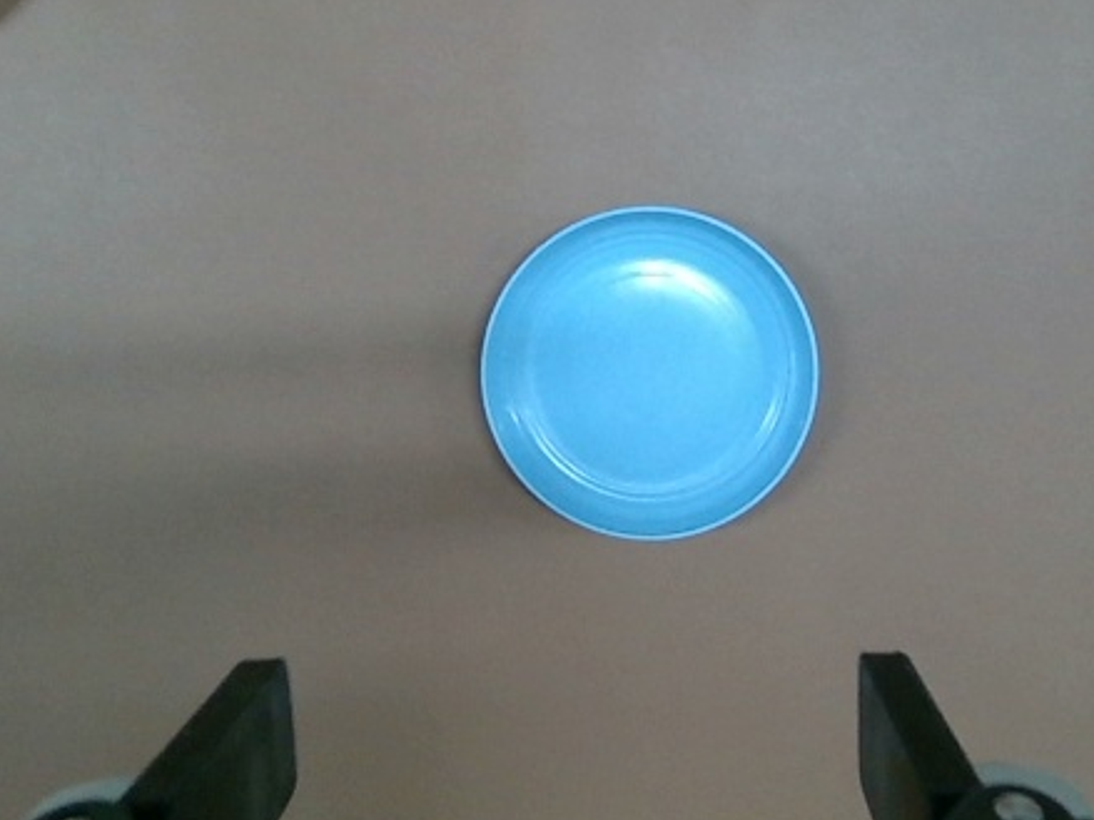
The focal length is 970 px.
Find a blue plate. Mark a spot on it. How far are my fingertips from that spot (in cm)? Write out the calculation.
Where the fingertips would meet: at (577, 669), depth ~ 16.4 cm
Blue plate: at (651, 375), depth ~ 58.2 cm
Forward = object depth - fingertip depth = 58.2 - 16.4 = 41.8 cm
Right of the fingertips ~ 1.7 cm
Down from the fingertips ~ -2.6 cm
Straight-line distance = sqrt(forward**2 + right**2 + down**2) = sqrt(41.8**2 + 1.7**2 + (-2.6)**2) = 41.9 cm
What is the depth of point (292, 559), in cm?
60.5
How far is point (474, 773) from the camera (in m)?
0.620
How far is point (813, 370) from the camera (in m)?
0.563
